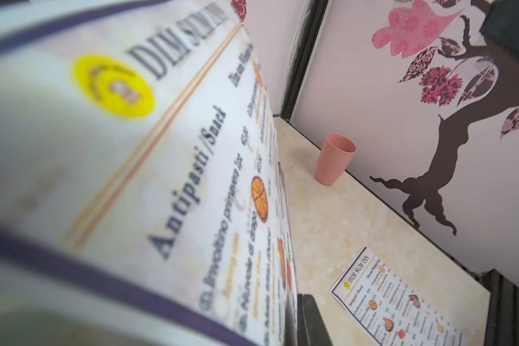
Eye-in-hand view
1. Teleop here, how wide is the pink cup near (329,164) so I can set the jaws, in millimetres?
~69 millimetres
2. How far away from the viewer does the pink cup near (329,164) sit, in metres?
~0.528 metres
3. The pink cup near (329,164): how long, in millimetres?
~119 millimetres
